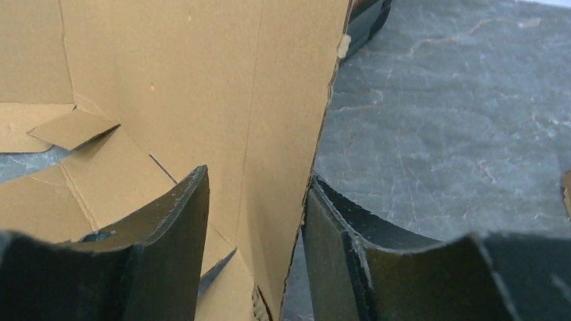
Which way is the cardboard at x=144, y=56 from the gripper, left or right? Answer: Left.
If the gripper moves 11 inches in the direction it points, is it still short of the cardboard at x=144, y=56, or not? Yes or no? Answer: No.
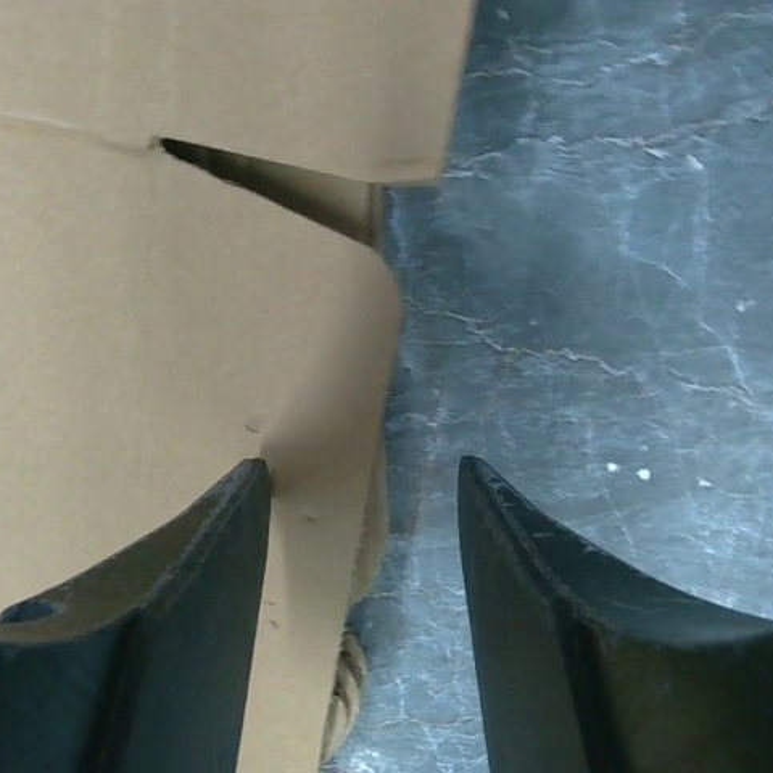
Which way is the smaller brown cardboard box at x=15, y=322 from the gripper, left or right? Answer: Left.
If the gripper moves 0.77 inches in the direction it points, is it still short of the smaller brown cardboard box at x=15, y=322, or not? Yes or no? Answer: Yes.
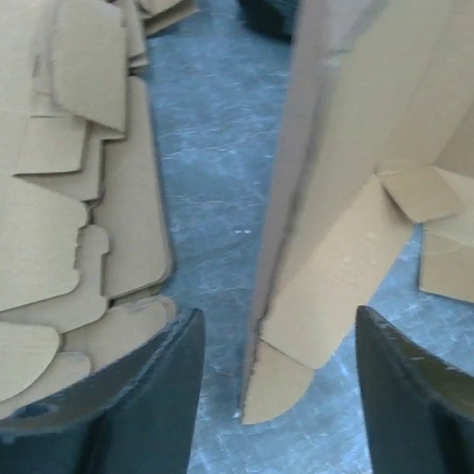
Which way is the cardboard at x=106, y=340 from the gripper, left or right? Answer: Left.
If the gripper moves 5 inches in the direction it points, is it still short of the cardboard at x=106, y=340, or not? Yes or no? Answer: No.
